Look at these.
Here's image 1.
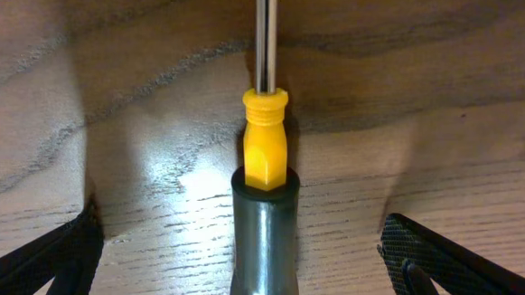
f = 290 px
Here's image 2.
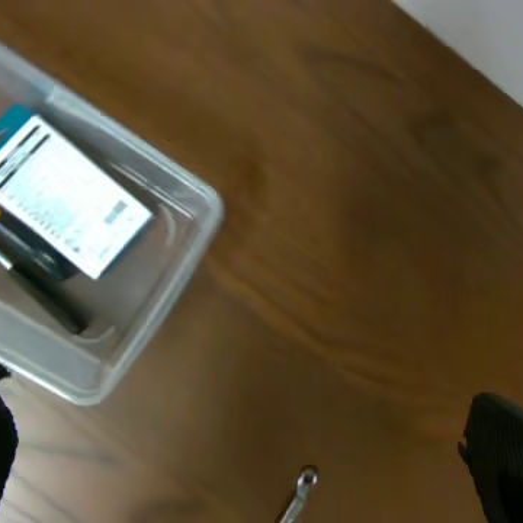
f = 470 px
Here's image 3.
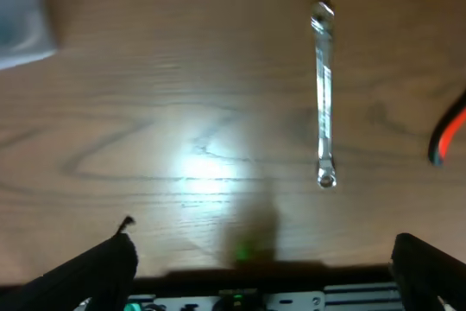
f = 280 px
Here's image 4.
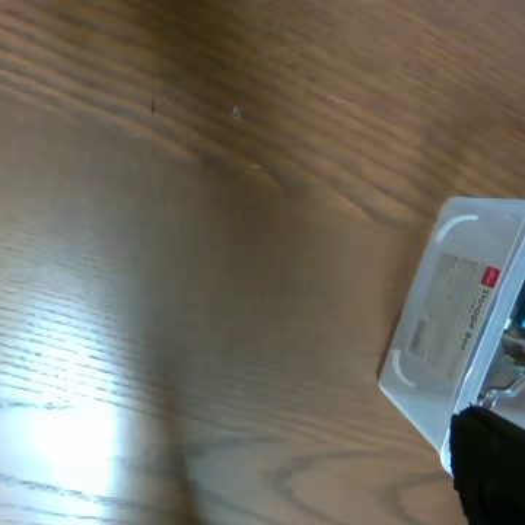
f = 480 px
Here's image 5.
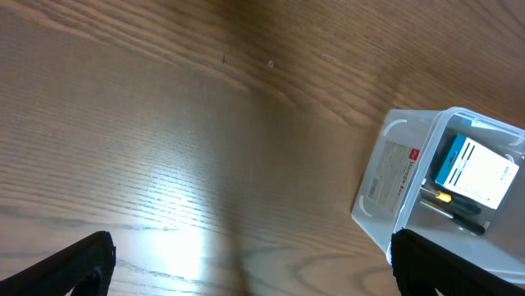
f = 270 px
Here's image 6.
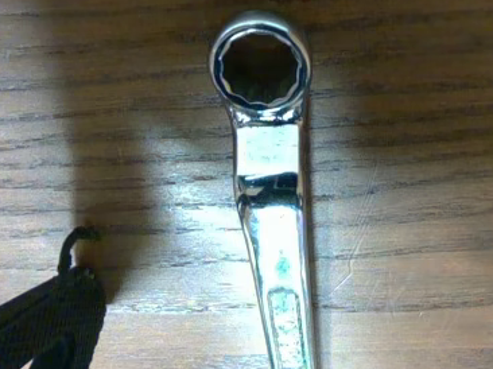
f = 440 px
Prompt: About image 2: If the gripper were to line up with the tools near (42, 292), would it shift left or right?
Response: Left

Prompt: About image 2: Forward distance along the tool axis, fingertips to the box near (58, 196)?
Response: 0.315 meters

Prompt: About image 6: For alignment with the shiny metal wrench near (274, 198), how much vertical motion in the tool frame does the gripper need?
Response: 0.032 meters up

